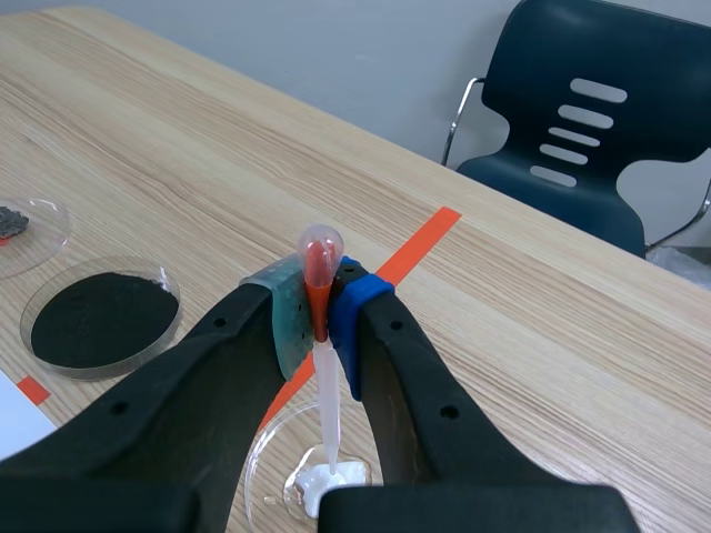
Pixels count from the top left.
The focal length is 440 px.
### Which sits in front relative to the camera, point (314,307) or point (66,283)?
point (314,307)

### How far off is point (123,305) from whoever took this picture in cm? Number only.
28.2

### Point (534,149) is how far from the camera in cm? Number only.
99.5

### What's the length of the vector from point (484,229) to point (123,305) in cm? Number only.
29.5

